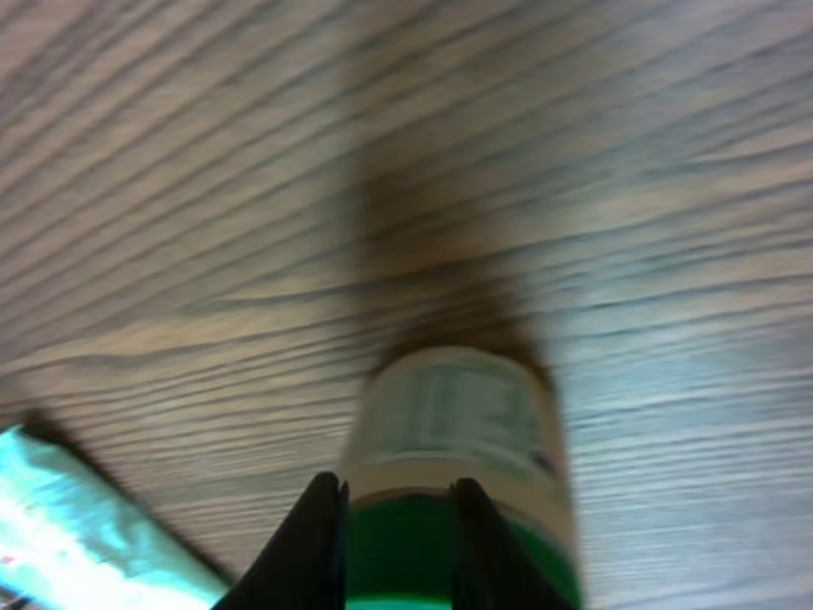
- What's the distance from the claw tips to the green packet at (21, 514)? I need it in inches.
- ~7.2 inches
